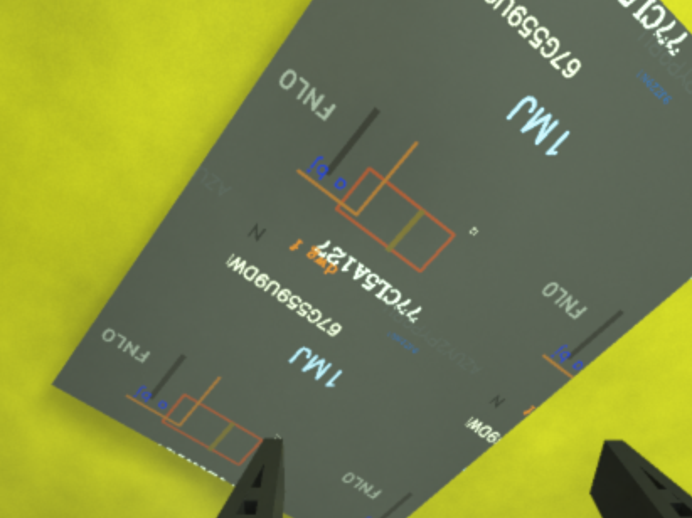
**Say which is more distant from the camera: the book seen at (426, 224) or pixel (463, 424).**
pixel (463, 424)

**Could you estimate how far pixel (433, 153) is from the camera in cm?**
about 16.7 cm

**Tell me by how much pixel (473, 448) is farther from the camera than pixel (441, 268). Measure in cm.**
about 3.3 cm

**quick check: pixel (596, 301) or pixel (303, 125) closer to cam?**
pixel (303, 125)

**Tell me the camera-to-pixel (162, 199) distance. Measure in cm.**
about 18.7 cm

